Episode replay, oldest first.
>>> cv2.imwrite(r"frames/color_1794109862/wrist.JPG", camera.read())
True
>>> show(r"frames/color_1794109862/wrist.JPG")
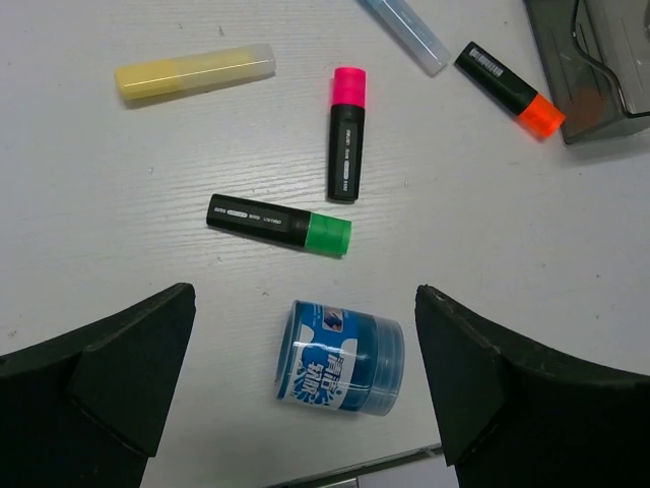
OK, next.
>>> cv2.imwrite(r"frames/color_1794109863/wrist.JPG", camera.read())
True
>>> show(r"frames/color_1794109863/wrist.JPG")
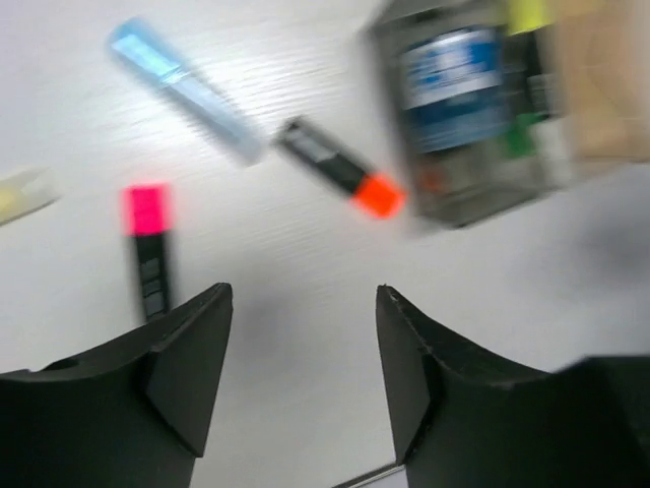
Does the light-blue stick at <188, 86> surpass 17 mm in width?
yes
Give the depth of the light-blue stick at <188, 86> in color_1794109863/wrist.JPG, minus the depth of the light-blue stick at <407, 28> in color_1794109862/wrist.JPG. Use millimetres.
-61
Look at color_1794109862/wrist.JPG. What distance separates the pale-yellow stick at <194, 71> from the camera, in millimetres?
292
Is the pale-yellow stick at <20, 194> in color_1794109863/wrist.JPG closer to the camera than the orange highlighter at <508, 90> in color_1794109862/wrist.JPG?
yes
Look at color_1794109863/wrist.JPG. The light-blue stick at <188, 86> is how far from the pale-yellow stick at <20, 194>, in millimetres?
129
